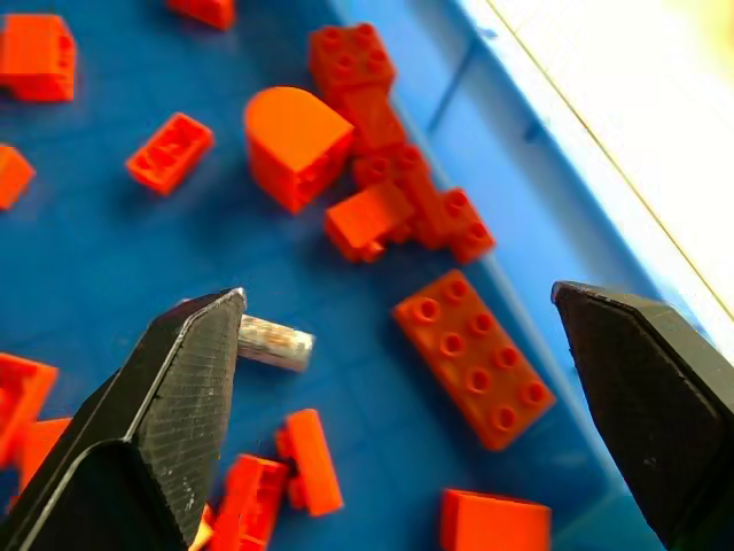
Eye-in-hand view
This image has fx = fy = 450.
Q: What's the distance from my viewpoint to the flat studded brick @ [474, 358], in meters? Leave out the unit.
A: 0.158
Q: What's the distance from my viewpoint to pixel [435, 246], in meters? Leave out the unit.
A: 0.181
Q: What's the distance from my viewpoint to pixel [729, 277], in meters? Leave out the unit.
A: 0.196
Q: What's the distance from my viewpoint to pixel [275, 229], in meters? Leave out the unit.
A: 0.177
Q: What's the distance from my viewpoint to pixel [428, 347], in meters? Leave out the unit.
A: 0.158
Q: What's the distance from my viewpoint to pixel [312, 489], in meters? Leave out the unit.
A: 0.135
